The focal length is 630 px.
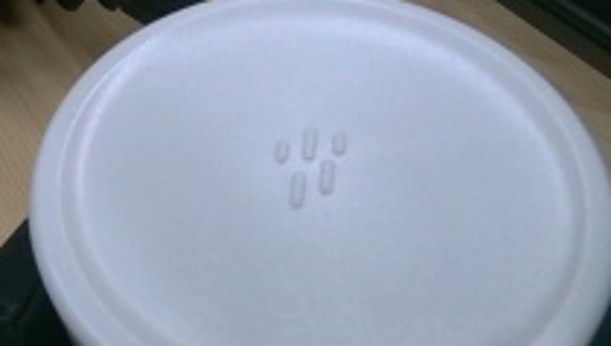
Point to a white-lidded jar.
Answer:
(324, 239)

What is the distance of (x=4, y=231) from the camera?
0.678 ft

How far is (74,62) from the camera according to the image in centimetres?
26.1

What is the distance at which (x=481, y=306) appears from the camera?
6.8cm

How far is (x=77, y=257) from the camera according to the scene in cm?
6.8

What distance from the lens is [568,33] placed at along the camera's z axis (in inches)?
10.95

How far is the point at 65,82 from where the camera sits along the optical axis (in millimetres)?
254

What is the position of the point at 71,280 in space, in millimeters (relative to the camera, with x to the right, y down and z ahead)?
(-26, 12, 67)

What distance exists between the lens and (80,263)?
6.8 cm

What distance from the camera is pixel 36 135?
0.770 ft

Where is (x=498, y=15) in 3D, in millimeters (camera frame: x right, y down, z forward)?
(85, -70, 297)
